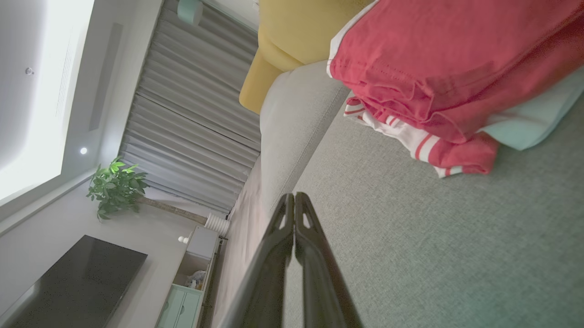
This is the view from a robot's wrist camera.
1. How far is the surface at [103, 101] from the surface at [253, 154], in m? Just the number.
2.27
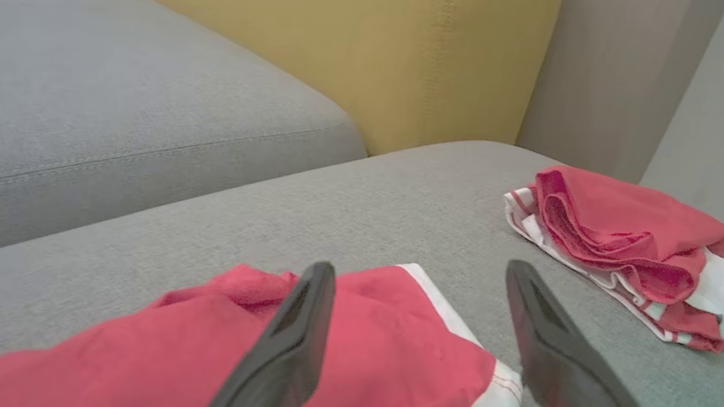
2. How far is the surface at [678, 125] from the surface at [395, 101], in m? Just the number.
0.66
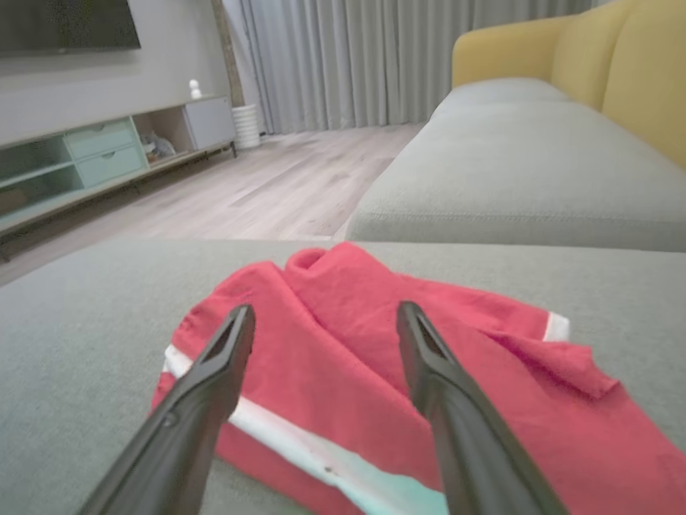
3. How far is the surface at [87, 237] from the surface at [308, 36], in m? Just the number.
2.85
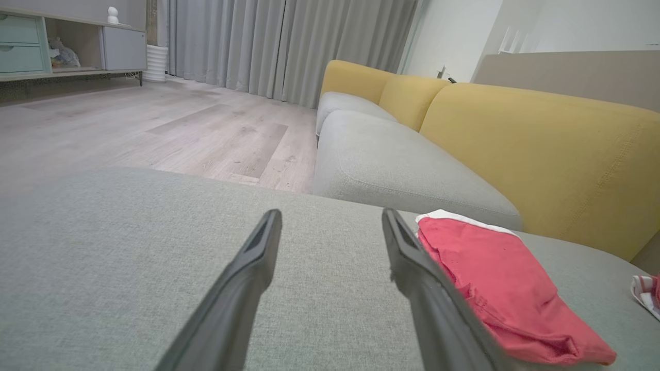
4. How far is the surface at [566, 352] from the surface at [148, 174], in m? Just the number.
0.51
